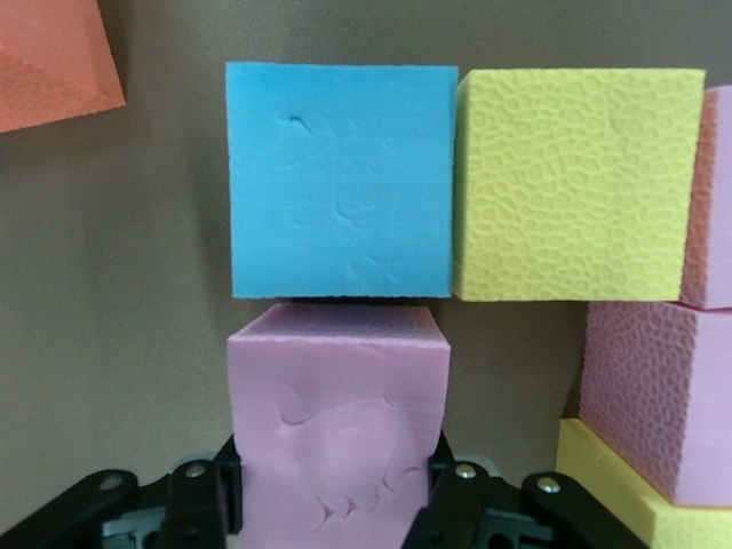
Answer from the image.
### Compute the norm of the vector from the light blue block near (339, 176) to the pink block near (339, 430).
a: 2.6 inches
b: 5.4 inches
a

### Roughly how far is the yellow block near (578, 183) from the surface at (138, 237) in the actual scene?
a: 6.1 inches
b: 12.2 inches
a

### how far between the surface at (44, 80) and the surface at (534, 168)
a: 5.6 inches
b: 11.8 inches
a

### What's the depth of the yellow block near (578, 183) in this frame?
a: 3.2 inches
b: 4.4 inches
b

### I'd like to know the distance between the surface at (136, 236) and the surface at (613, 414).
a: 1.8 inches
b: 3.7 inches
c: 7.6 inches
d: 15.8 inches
c

